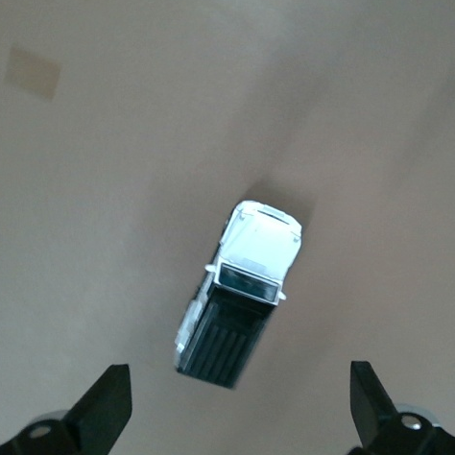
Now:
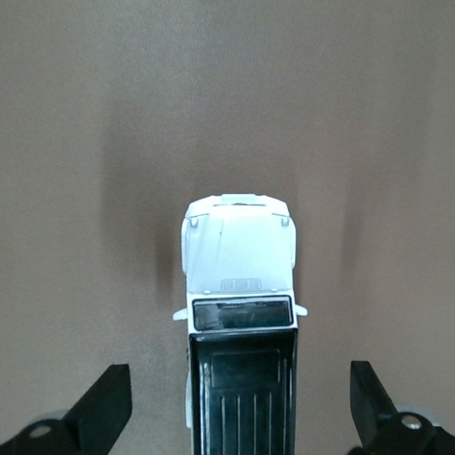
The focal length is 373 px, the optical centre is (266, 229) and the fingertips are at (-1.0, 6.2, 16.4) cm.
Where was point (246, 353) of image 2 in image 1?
[241, 307]
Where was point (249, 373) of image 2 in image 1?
[237, 319]
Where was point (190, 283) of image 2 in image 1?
[224, 251]
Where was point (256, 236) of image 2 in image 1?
[276, 241]
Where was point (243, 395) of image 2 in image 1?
[229, 329]
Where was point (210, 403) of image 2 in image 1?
[207, 325]
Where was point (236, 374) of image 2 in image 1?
[230, 317]
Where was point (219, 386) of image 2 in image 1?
[217, 319]
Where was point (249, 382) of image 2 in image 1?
[235, 324]
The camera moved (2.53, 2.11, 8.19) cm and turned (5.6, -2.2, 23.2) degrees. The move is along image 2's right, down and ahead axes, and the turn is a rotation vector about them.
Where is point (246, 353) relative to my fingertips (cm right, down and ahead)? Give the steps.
Match in image 1: (241, 307)
Lens distortion: small
With the camera's turn undone = (241, 307) rotated by (-5.6, 2.2, -23.2) degrees = (296, 346)
Disparity in x = 296 − 246 = 50 px
Pixels from centre = 296 − 266 = 30 px
Depth = (focal length × move right − pixels from centre × move ahead) ÷ disparity = (373 × 2.53 − 30 × 8.19) ÷ 50 = (943.69 − 245.7) ÷ 50 = 697.99 ÷ 50 = 14.0 cm
Right of the camera = (x − centre x) × depth ÷ focal length = (246 − 266) × 14.0 ÷ 373 = -0.8 cm
Down from the camera = (y − centre y) × depth ÷ focal length = (353 − 229) × 14.0 ÷ 373 = 4.7 cm
From the fingertips = (right, down, depth) − fingertips = (-0.8, 4.7, 14.0) − (-1.0, 6.2, 16.4) = (0.2, -1.5, -2.4) cm
Between the fingers? maybe
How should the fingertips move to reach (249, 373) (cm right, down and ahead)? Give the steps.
Match in image 1: (237, 319)
Lens distortion: small
With the camera's turn undone = (237, 319) rotated by (-5.6, 2.2, -23.2) degrees = (297, 359)
Disparity in x = 297 − 249 = 48 px
Pixels from centre = 297 − 266 = 31 px
Depth = (focal length × move right − pixels from centre × move ahead) ÷ disparity = (373 × 2.53 − 31 × 8.19) ÷ 48 = (943.69 − 253.89) ÷ 48 = 689.8 ÷ 48 = 14.4 cm
Right of the camera = (x − centre x) × depth ÷ focal length = (249 − 266) × 14.4 ÷ 373 = -0.7 cm
Down from the camera = (y − centre y) × depth ÷ focal length = (373 − 229) × 14.4 ÷ 373 = 5.6 cm
From the fingertips = (right, down, depth) − fingertips = (-0.7, 5.6, 14.4) − (-1.0, 6.2, 16.4) = (0.3, -0.6, -2.0) cm
Between the fingers? yes
